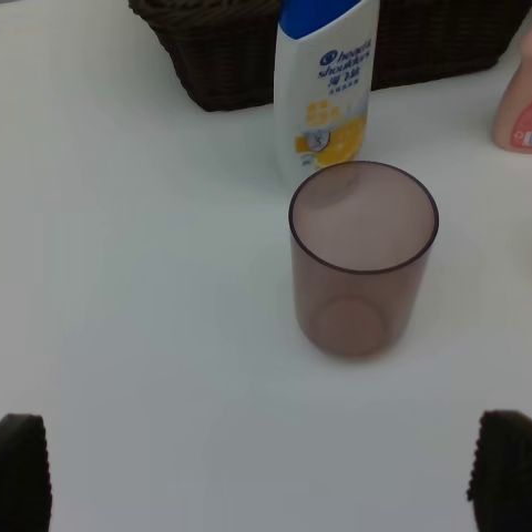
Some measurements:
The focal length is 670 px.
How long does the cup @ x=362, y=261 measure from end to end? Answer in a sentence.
Taking its longest dimension, the cup @ x=362, y=261 measures about 11.2 cm.
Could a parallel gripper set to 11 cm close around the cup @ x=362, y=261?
Yes
